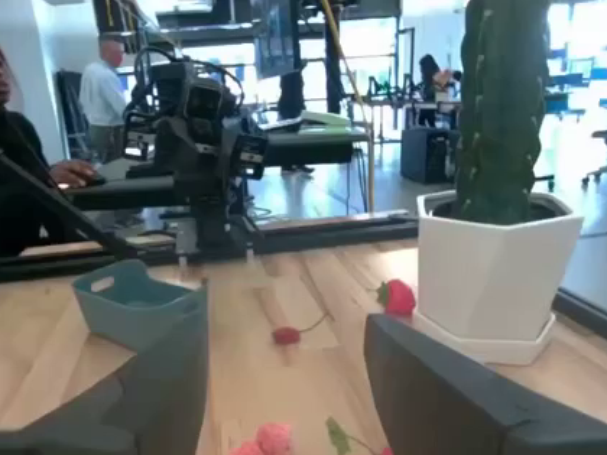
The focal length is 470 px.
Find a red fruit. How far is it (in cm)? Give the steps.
Pixel: (395, 295)
Edges: (388, 282), (405, 315)
Apparent size = sqrt((405 - 388)^2 + (315 - 282)^2) = 37 px
Physical size: about 4.3 cm
Distance = focal length * physical size / apparent size = 470 * 4.3 / 37 = 54.6 cm
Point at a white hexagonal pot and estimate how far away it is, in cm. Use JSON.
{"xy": [492, 266], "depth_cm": 39.3}
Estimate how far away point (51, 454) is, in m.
0.036
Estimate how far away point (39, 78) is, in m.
4.522
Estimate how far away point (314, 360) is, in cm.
46.2
